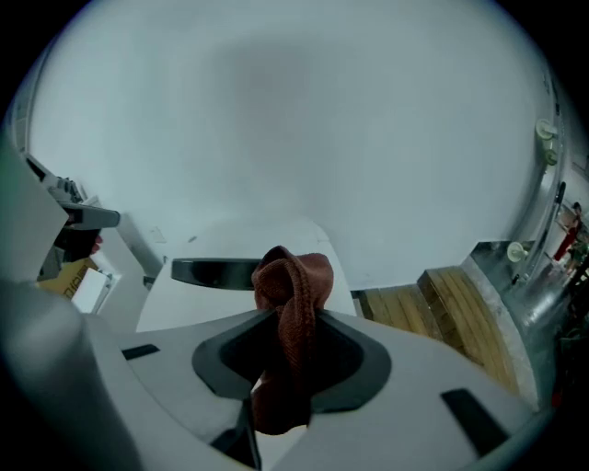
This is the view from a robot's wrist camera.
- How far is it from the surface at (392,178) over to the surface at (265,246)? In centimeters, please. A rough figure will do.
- 38 cm.
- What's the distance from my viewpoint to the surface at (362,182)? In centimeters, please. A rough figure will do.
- 34 cm.
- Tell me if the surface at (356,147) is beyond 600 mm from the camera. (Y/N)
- N.
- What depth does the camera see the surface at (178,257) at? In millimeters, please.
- 242 mm.
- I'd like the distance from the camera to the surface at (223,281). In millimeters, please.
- 213 mm.
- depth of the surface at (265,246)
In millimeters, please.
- 252 mm.
